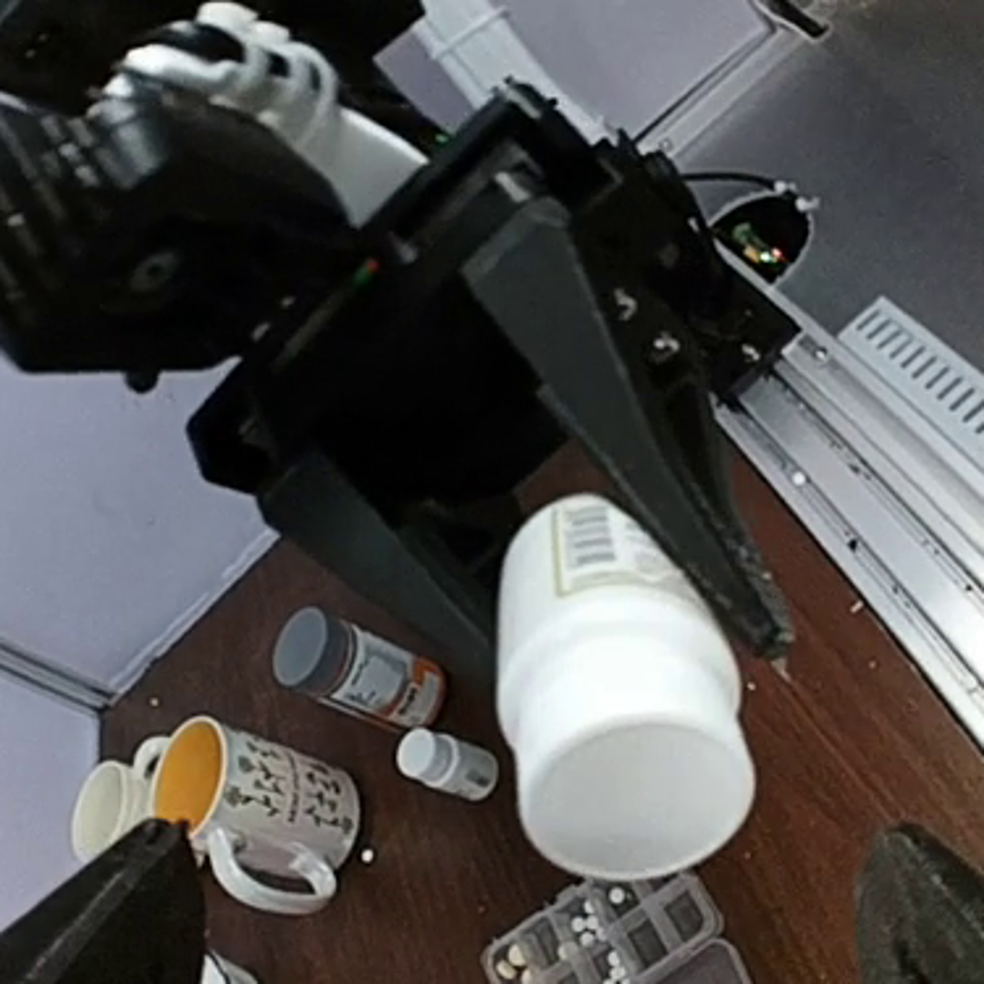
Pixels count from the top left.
<question>camera to the small white bottle @ (450, 762) distance pls</question>
<answer>0.479 meters, roughly.</answer>
<question>Are my finger tips less than 0.8 meters off from the grey-capped bottle @ (355, 670)?</question>
<answer>yes</answer>
<question>How far apart sideways are the gripper tips and the small white bottle @ (450, 762), and in what direction?</question>
<answer>0.046 meters left.</answer>
